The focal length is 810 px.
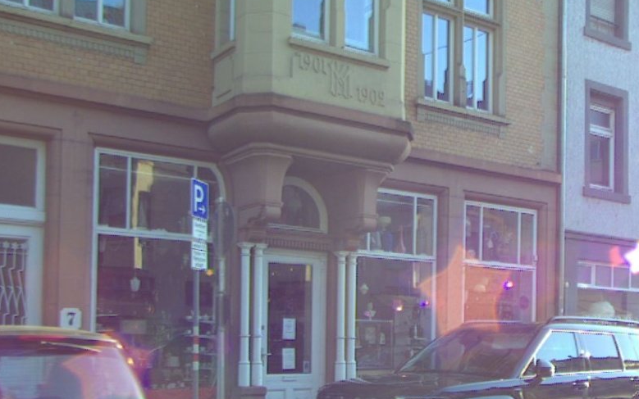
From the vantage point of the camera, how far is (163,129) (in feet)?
37.3

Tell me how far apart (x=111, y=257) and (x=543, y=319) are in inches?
454

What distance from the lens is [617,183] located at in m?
16.8

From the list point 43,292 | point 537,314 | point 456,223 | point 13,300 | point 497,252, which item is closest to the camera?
point 43,292

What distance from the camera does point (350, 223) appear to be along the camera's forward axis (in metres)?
12.1

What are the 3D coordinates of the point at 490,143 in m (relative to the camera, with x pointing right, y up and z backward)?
(3.11, 0.96, -14.89)

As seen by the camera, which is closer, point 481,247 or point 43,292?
point 43,292

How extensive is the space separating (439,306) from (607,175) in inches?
217

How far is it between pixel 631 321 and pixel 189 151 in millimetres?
10661

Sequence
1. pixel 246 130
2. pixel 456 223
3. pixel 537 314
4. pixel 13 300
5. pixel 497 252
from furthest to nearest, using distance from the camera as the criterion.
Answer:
pixel 497 252
pixel 537 314
pixel 456 223
pixel 13 300
pixel 246 130

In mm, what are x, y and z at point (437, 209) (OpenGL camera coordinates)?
(2053, -180, -14051)

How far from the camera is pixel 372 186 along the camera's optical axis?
44.0ft

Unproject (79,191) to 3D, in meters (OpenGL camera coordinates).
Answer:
(-3.12, 0.09, -10.66)

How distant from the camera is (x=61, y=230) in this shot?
34.2ft

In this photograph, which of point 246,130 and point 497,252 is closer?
point 246,130

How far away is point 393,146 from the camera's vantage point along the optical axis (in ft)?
39.2

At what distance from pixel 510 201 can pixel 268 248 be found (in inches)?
211

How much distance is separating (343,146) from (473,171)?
377 cm

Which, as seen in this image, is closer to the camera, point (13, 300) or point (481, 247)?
point (13, 300)

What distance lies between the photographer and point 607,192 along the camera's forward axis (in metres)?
16.5

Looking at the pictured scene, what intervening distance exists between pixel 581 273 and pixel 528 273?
1.49 m

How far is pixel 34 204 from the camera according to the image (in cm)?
1052

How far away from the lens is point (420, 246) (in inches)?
557
